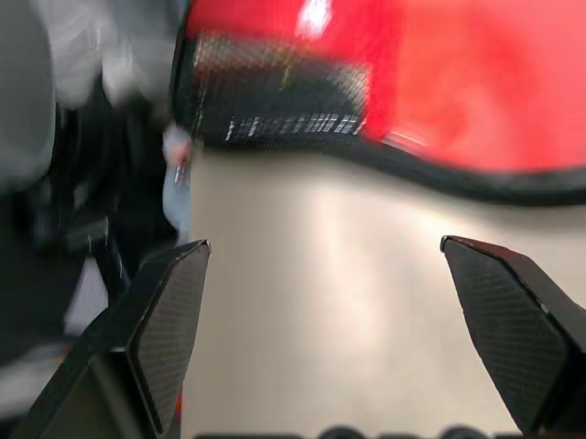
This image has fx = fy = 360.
* **closer to viewer the point at 179,265 vs the point at 248,158:** the point at 179,265
* **estimated depth of the point at 452,63:** 20.0 cm
* **the point at 290,106 depth from viewpoint:** 19.7 cm
* **the point at 383,35 depth estimate:** 20.3 cm
* **the point at 295,177 depth:** 20.1 cm
* **depth of the point at 306,271:** 18.4 cm
